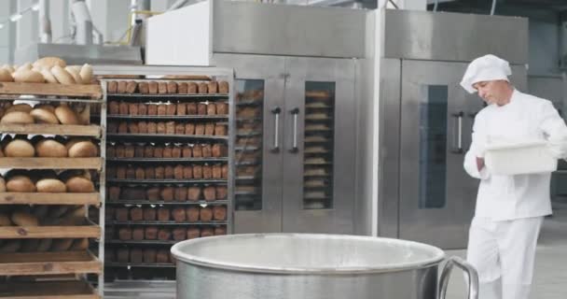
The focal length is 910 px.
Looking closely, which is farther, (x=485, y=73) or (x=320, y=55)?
(x=320, y=55)

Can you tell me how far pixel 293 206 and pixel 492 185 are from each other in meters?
4.03

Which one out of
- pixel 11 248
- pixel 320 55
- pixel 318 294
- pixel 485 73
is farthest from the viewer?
pixel 320 55

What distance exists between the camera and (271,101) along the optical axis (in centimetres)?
801

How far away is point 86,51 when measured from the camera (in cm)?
1010

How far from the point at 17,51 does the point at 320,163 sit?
17.2ft

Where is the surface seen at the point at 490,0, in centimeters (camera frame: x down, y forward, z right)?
(-220, 1341, 305)

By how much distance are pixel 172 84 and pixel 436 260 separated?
4.16m

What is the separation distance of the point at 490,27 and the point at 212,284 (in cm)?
704

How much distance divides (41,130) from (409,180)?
4.45 meters

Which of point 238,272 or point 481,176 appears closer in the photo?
point 238,272

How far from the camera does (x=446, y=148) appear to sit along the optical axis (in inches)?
334

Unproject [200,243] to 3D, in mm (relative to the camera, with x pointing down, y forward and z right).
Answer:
(269, 2604, -240)

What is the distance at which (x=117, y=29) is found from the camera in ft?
58.9

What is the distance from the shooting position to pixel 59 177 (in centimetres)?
488

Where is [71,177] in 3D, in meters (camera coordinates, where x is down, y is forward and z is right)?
(0.15, 4.80, -1.12)

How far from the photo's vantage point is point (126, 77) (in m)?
6.46

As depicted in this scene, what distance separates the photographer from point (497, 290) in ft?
13.9

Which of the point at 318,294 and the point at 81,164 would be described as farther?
the point at 81,164

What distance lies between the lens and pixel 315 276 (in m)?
2.10

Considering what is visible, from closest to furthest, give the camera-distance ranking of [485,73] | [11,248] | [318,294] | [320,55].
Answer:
[318,294] → [485,73] → [11,248] → [320,55]

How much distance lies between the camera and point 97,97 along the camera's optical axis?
16.1 ft

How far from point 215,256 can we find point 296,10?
5662 millimetres
